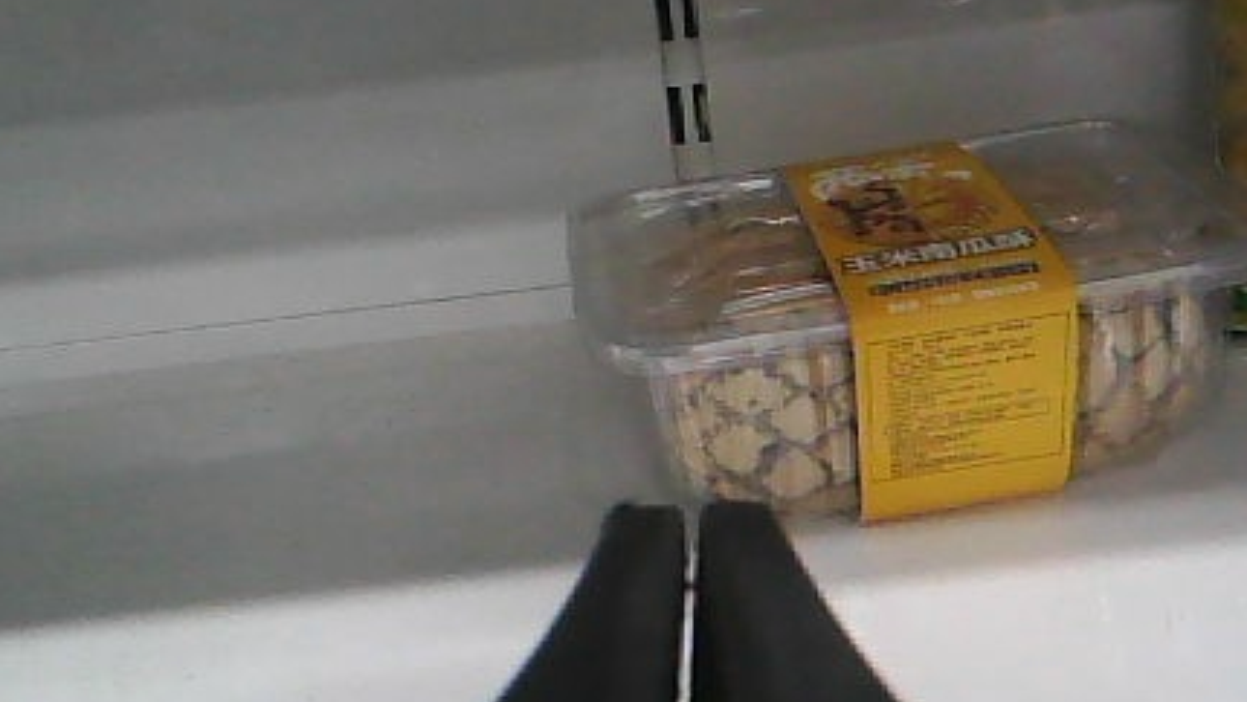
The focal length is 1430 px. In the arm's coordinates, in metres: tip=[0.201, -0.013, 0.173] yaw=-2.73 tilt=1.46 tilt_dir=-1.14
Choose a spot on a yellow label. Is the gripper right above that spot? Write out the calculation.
Yellow label: pixel (912, 329)
Going straight down, the gripper lands: below the image
Gap right in the image ≈ 0.052 m
Gap up in the image ≈ 0.299 m
Image right, in the arm's axes = (cos(yaw), sin(yaw)) = (cos(-2.73), sin(-2.73)) = (-0.916, -0.400)
Image up, in the arm's axes = (-sin(yaw), cos(yaw)) = (0.400, -0.916)
Move = gap right × image right + gap up × image up = 0.052 × (-0.916, -0.400) + 0.299 × (0.400, -0.916) = (0.072, -0.295) m
Goal = tip + move = (0.201, -0.013) + (0.072, -0.295) = (0.273, -0.308) m
Length of the move = √(0.072² + (-0.295)²) = 0.304 m
Lined up (within 0.02 m)? 0.304 ≥ 0.02, so no
